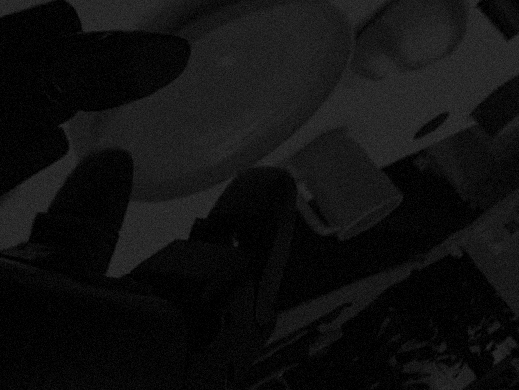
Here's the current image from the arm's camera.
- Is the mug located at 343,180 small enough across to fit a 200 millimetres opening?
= Yes
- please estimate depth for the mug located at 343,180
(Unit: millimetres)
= 532
